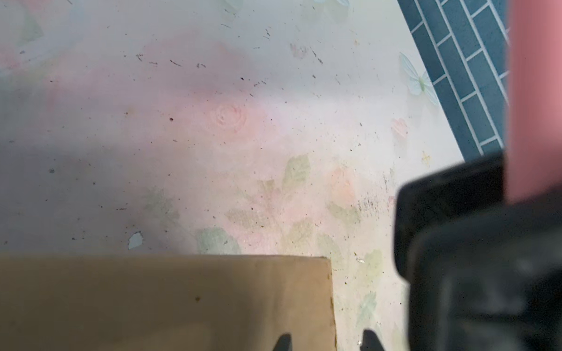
the surface at (108, 49) distance from the surface at (50, 71): 1.9 in
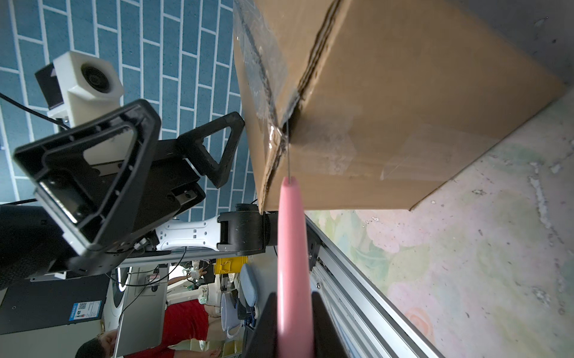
the surface at (484, 237) distance from the surface at (392, 241): 3.4 in
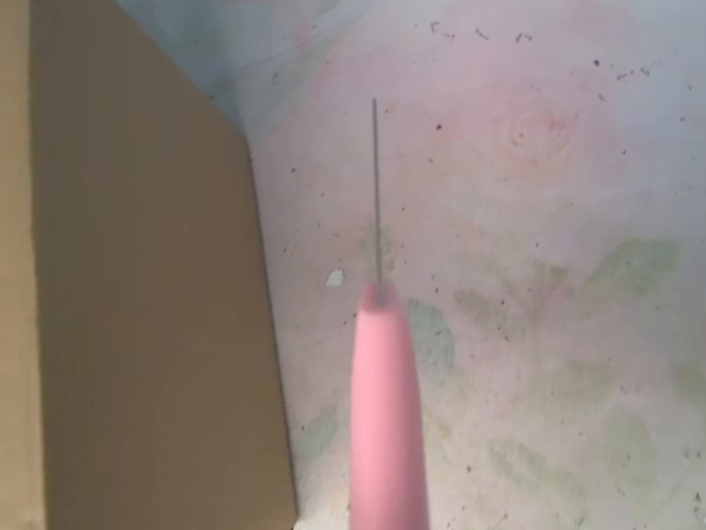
the surface at (594, 69) distance from the surface at (474, 400): 7.6 in
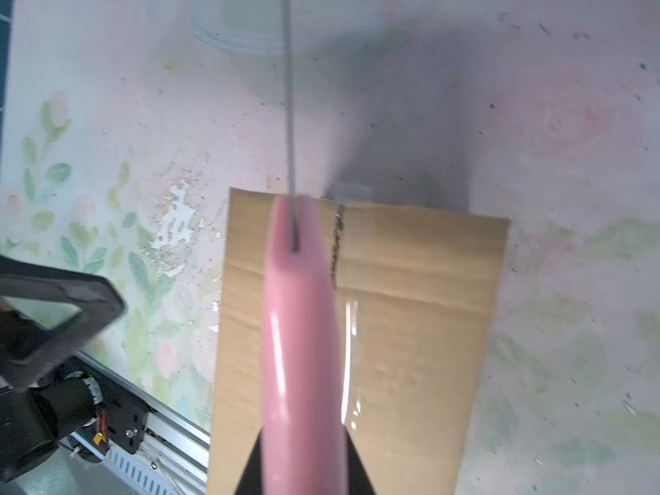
the surface at (520, 228) distance from the surface at (69, 106): 21.1 in
